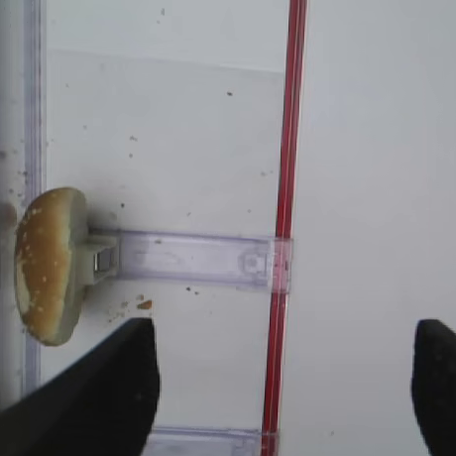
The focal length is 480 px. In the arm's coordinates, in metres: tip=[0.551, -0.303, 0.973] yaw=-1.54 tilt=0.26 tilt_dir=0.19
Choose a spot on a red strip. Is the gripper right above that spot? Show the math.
Red strip: at (293, 116)
Going straight down, the gripper lands at: (296, 233)
Gap right in the picture ≈ -0.003 m
Gap up in the picture ≈ 0.077 m
Picture right, in the arm's axes = (cos(yaw), sin(yaw)) = (cos(-1.54), sin(-1.54)) = (0.031, -1.000)
Picture up, in the arm's axes = (-sin(yaw), cos(yaw)) = (1.000, 0.031)
Move = gap right · picture right + gap up · picture up = -0.003 · (0.031, -1.000) + 0.077 · (1.000, 0.031) = (0.077, 0.005) m
New position = tip + move = (0.551, -0.303) + (0.077, 0.005) = (0.628, -0.298) m
Length of the move = √(0.077² + 0.005²) = 0.077 m
Lined up (within 0.02 m)? 0.077 ≥ 0.02, so no
